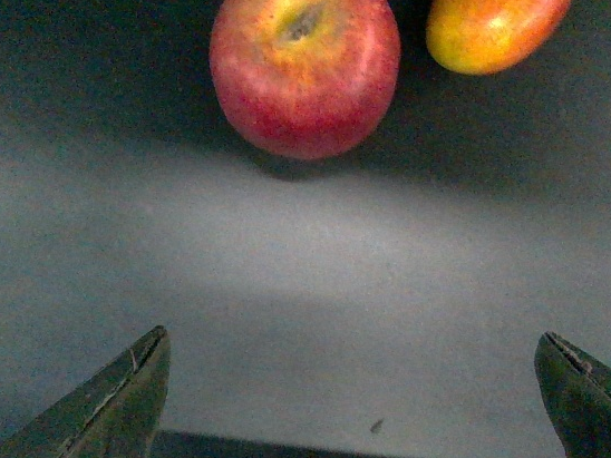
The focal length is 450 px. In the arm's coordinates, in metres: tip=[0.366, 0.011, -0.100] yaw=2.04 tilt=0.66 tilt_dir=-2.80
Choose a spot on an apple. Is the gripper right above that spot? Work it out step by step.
Apple: pixel (303, 58)
Where the gripper would land: (305, 323)
Error right in the picture ≈ -0.008 m
Error up in the picture ≈ 0.094 m
Picture right, in the arm's axes = (cos(yaw), sin(yaw)) = (cos(2.04), sin(2.04)) = (-0.452, 0.892)
Picture up, in the arm's axes = (-sin(yaw), cos(yaw)) = (-0.892, -0.452)
Move = error right · picture right + error up · picture up = -0.008 · (-0.452, 0.892) + 0.094 · (-0.892, -0.452) = (-0.080, -0.050) m
New position = tip + move = (0.366, 0.011) + (-0.080, -0.050) = (0.286, -0.039) m
Distance to move = √((-0.080)² + (-0.050)²) = 0.094 m
Lined up (within 0.02 m)? 0.094 ≥ 0.02, so no
